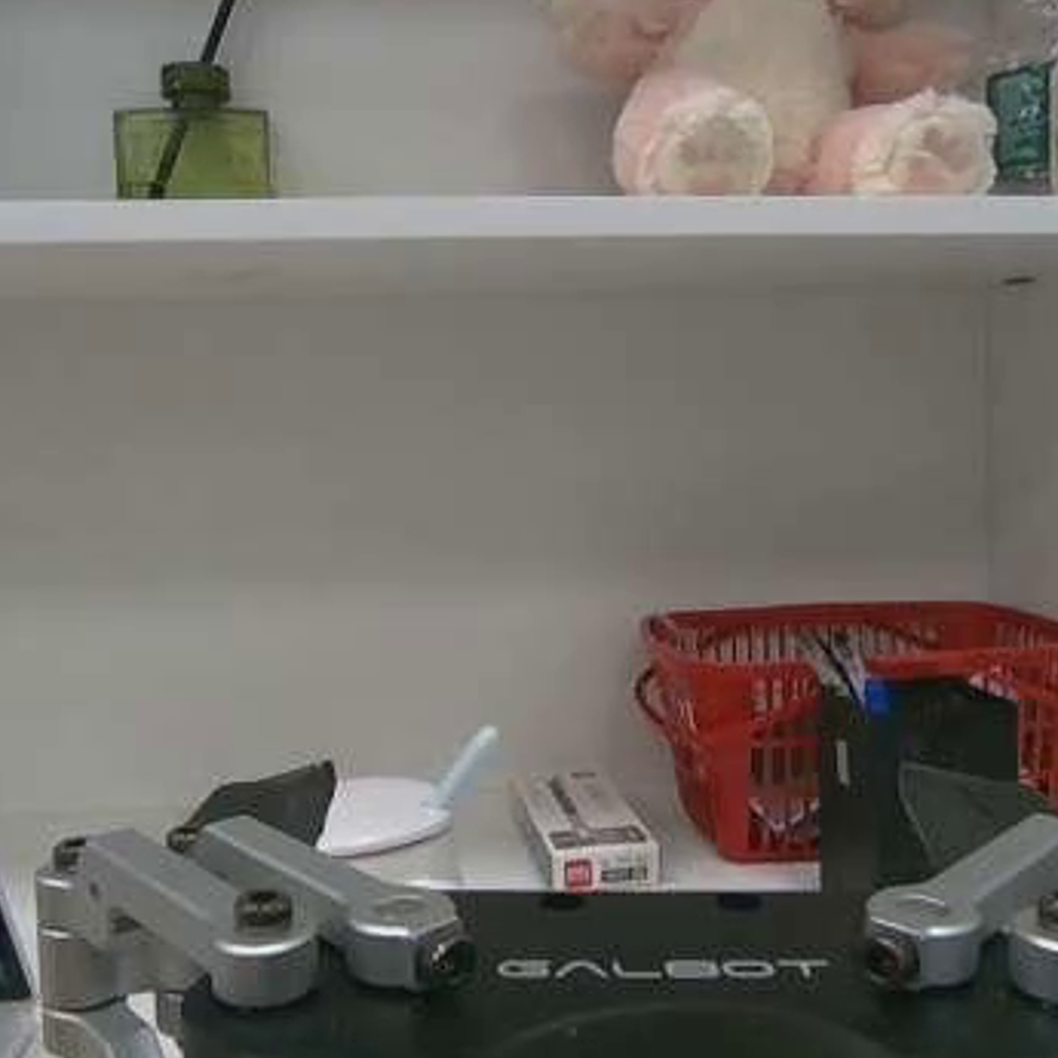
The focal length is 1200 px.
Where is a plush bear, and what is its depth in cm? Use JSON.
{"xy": [765, 50], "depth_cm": 65.7}
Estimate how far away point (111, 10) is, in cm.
73.1
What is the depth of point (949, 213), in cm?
55.7
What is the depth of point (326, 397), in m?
0.765
